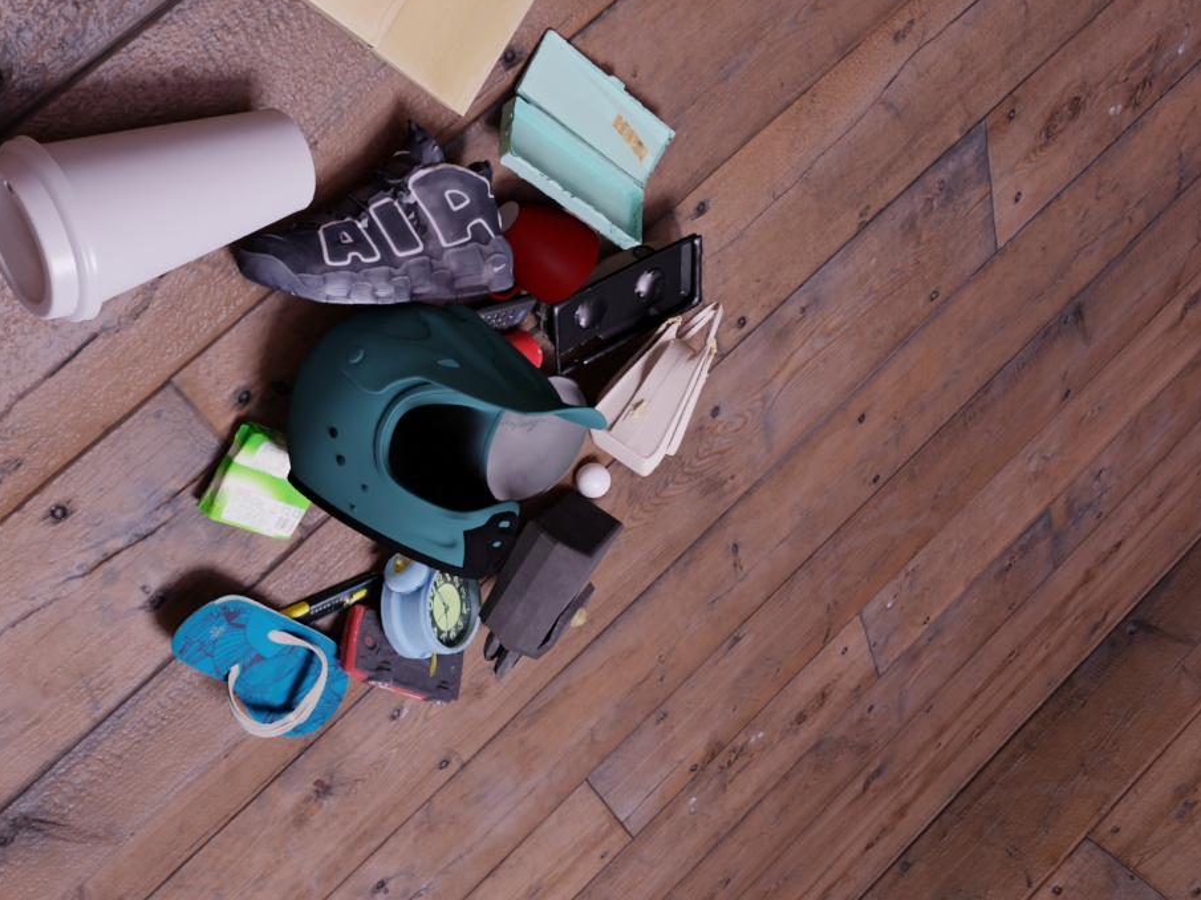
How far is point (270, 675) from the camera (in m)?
1.194
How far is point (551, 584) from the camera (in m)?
1.301
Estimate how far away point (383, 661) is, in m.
1.311
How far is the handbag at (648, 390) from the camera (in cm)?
132.7
